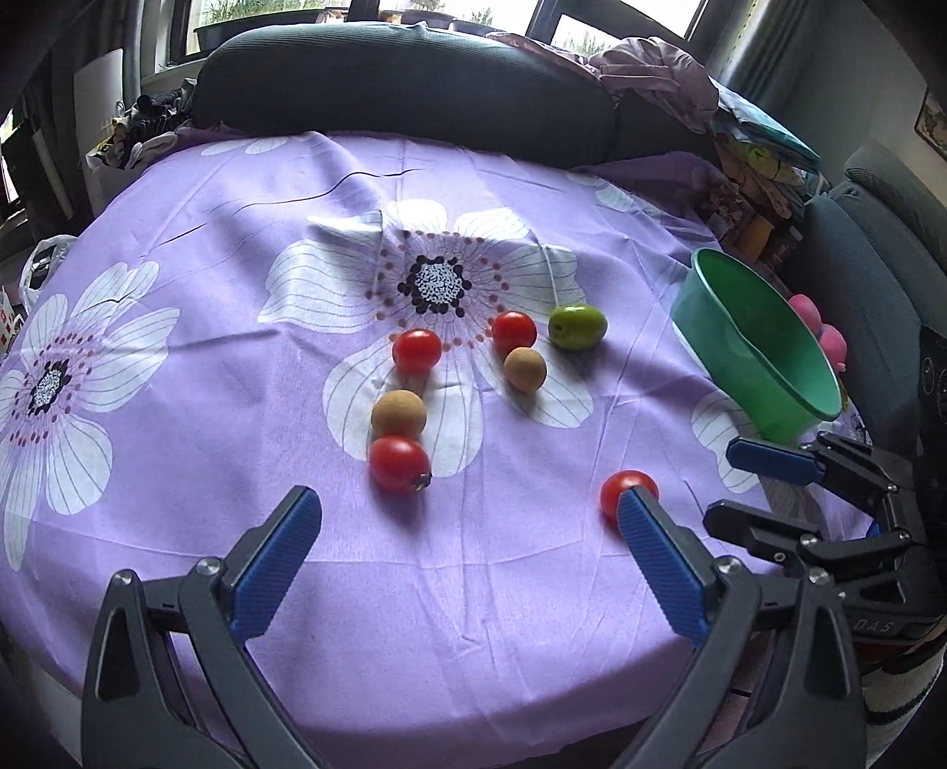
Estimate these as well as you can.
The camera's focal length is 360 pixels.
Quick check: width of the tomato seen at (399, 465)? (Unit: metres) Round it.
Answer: 0.03 metres
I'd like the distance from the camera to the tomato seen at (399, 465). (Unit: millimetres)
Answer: 148 millimetres
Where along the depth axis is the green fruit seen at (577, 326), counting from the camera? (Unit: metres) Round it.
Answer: 0.23 metres
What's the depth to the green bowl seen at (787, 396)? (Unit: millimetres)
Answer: 179 millimetres
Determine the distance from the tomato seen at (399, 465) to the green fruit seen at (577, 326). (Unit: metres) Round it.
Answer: 0.15 metres
